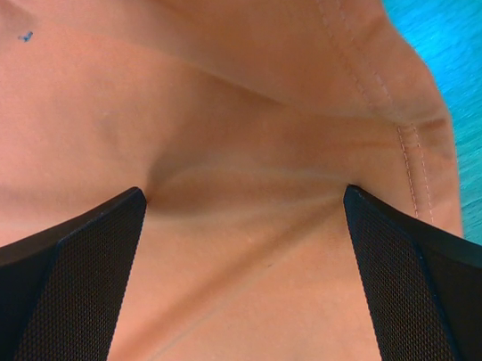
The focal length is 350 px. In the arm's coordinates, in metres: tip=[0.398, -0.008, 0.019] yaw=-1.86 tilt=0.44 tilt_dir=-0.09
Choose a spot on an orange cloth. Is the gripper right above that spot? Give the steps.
Orange cloth: at (231, 75)
Going straight down, the gripper lands at: (242, 192)
Gap right in the picture ≈ -0.002 m
Gap up in the picture ≈ 0.050 m
Picture right, in the arm's axes = (cos(yaw), sin(yaw)) = (cos(-1.86), sin(-1.86)) = (-0.285, -0.958)
Picture up, in the arm's axes = (-sin(yaw), cos(yaw)) = (0.958, -0.285)
Move = gap right × picture right + gap up × picture up = -0.002 × (-0.285, -0.958) + 0.050 × (0.958, -0.285) = (0.048, -0.012) m
Goal = tip + move = (0.398, -0.008) + (0.048, -0.012) = (0.446, -0.020) m
Distance to move = √(0.048² + (-0.012)²) = 0.049 m
Lined up (within 0.02 m)? 0.049 ≥ 0.02, so no
